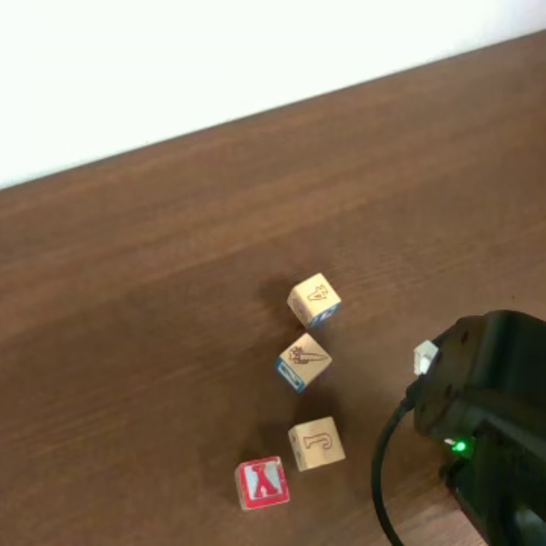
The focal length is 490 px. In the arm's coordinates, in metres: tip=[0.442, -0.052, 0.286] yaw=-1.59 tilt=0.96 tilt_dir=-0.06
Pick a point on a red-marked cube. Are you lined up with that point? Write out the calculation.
Red-marked cube: pixel (261, 484)
Where the gripper would land if lowered vertically: (208, 518)
Gap right in the image ≈ 0.035 m
Gap up in the image ≈ 0.021 m
Image right, in the arm's axes = (cos(yaw), sin(yaw)) = (cos(-1.59), sin(-1.59)) = (-0.019, -1.000)
Image up, in the arm's axes = (-sin(yaw), cos(yaw)) = (1.000, -0.019)
Move = gap right × image right + gap up × image up = 0.035 × (-0.019, -1.000) + 0.021 × (1.000, -0.019) = (0.020, -0.035) m
Target = tip + move = (0.442, -0.052) + (0.020, -0.035) = (0.462, -0.087) m
Length of the move = √(0.020² + (-0.035)²) = 0.040 m
Lined up (within 0.02 m)? 0.040 ≥ 0.02, so no
